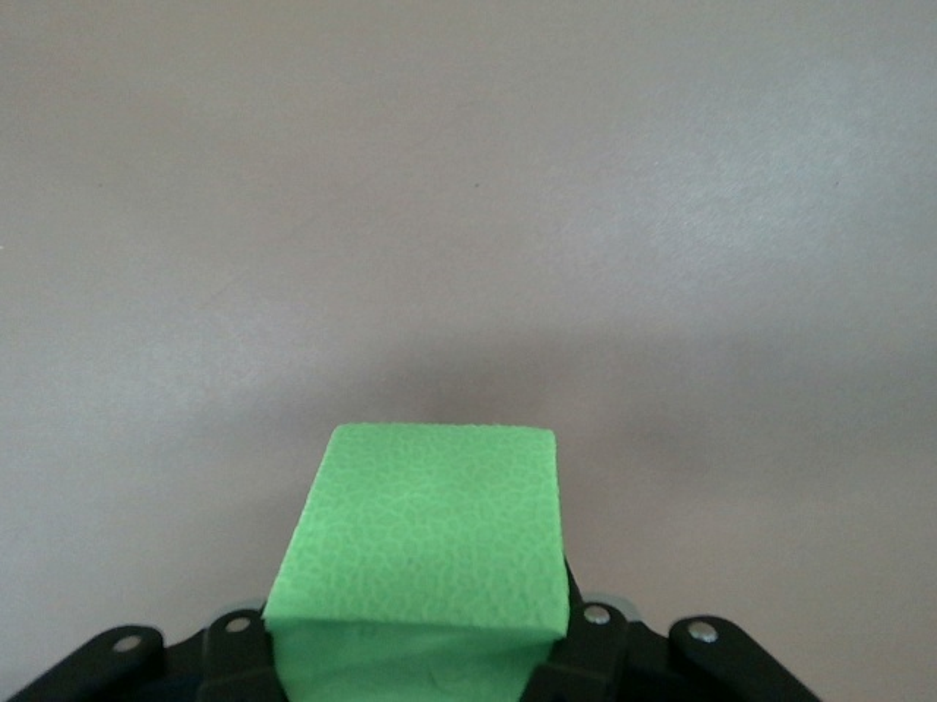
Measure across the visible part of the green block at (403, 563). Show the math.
Physical size ≈ 5.6 cm
Endpoints: (283, 563), (562, 563)
Size in the image = 562 - 283 = 279 px
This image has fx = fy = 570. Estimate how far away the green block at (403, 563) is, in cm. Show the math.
Distance = focal length · physical size / size in the image = 570 · 5.6 / 279 = 11.4 cm
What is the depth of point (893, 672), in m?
0.273
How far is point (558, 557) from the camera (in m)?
0.114
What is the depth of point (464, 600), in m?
0.104
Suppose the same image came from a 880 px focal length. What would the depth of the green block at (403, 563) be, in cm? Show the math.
Distance = focal length · physical size / size in the image = 880 · 5.6 / 279 = 17.7 cm
